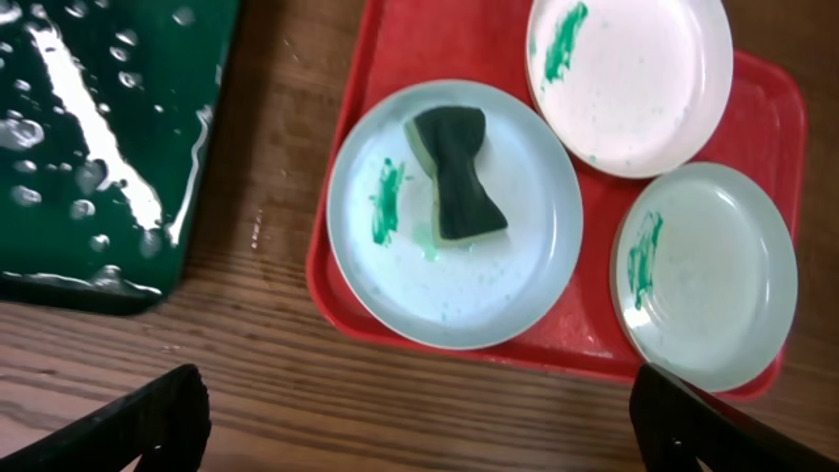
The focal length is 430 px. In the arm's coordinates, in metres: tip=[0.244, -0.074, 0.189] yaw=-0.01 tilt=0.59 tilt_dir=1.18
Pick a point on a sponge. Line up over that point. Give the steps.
Sponge: at (458, 171)
Going straight down, the gripper lands at: (346, 313)
Gap right in the image ≈ 0.068 m
Gap up in the image ≈ 0.093 m
Image right, in the arm's axes = (cos(yaw), sin(yaw)) = (cos(-0.01), sin(-0.01)) = (1.000, -0.010)
Image up, in the arm's axes = (-sin(yaw), cos(yaw)) = (0.010, 1.000)
Move = gap right × image right + gap up × image up = 0.068 × (1.000, -0.010) + 0.093 × (0.010, 1.000) = (0.069, 0.092) m
New position = tip + move = (0.244, -0.074) + (0.069, 0.092) = (0.313, 0.018) m
Distance to move = √(0.069² + 0.092²) = 0.115 m
Lined up before the move (within 0.02 m)? 0.115 ≥ 0.02, so no
